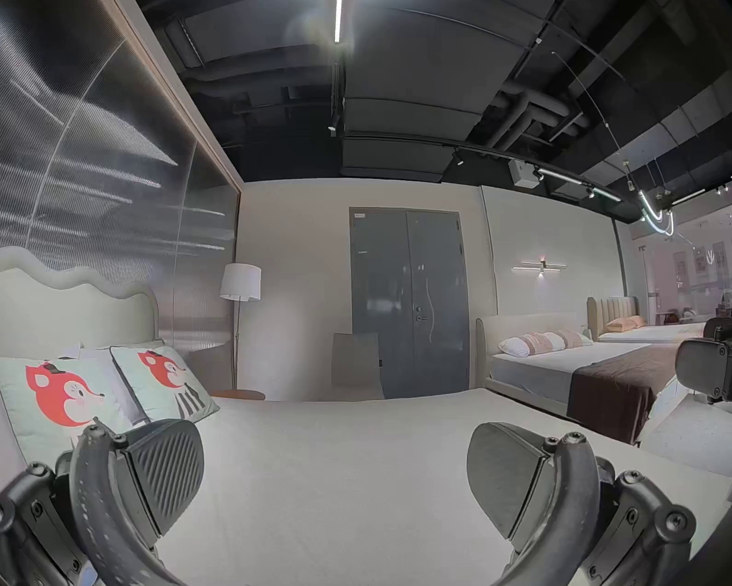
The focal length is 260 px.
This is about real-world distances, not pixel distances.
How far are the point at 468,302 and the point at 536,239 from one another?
159.6 centimetres

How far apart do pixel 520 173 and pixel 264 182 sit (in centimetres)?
370.4

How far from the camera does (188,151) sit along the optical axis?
5.378ft

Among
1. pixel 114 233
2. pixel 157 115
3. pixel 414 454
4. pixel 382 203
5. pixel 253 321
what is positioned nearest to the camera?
pixel 414 454

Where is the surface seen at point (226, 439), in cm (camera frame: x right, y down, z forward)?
(-48.0, 51.5, 73.4)

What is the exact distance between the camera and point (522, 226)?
132.35 inches

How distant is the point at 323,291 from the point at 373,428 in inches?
83.82

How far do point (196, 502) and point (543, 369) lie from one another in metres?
2.45

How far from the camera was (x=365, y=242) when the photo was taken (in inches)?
120.77

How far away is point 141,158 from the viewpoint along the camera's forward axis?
42.22 inches

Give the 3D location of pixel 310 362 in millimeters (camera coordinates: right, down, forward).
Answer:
(-611, 767, 2778)

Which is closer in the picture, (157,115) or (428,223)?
(157,115)

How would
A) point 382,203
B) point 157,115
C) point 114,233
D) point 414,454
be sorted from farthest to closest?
1. point 382,203
2. point 157,115
3. point 114,233
4. point 414,454

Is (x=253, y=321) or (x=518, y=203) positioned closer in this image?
(x=253, y=321)

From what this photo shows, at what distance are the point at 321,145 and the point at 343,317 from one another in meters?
2.33

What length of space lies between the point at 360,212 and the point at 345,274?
2.618 feet

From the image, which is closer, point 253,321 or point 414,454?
point 414,454

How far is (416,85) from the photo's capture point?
66.74 inches

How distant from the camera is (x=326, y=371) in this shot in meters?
2.79

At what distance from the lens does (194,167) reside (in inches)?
69.89

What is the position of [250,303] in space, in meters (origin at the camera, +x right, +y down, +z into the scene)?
(-1.312, 0.113, 2.778)

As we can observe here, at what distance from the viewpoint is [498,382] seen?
2.56m

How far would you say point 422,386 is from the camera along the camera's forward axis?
2.94 m
